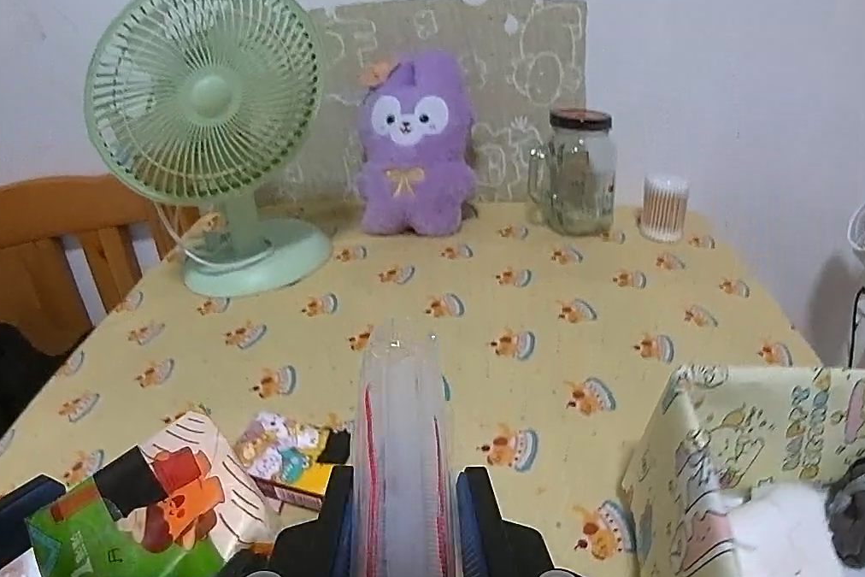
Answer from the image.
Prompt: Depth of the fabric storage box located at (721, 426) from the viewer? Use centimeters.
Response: 23 centimeters, roughly.

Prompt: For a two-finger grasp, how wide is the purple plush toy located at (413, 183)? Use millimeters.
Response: It's about 122 millimeters across.

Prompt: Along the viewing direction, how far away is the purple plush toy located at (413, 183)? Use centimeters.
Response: It's roughly 57 centimeters from the lens.

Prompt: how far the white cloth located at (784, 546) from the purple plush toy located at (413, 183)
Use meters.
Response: About 0.51 meters, straight-line.

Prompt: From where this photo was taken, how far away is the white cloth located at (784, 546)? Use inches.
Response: About 8 inches.

